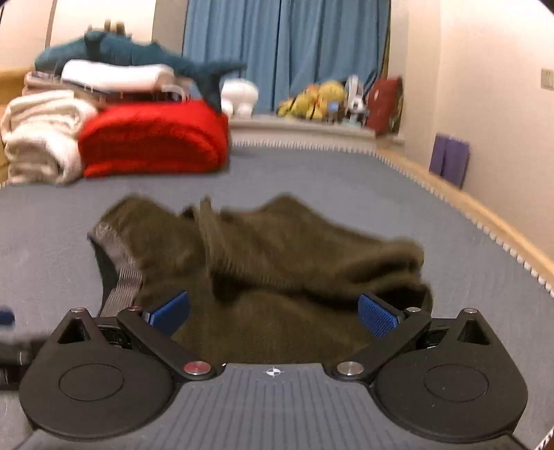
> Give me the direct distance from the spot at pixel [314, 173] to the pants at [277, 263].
about 0.646 m
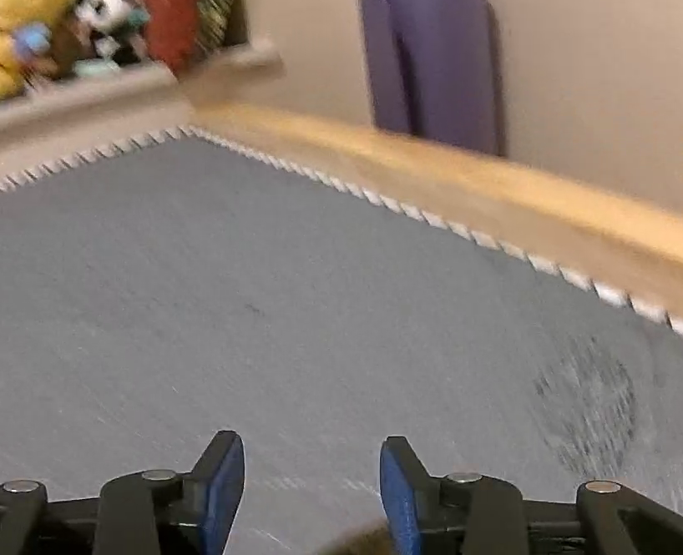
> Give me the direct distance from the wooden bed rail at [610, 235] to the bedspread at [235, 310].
about 0.271 m
